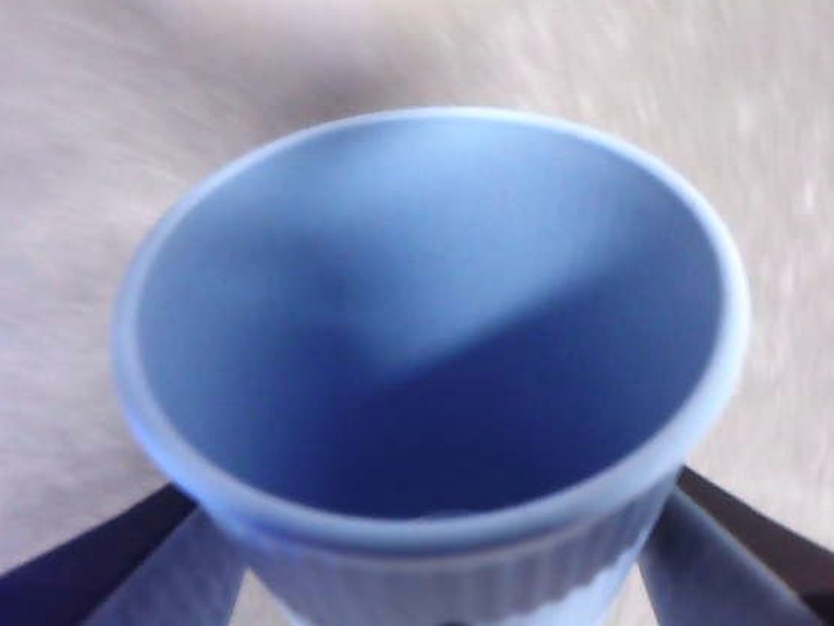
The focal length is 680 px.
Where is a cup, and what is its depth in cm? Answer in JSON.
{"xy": [429, 345], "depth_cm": 14.1}
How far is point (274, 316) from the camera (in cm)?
11.7
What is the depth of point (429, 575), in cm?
6.6
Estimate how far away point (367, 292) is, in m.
0.129
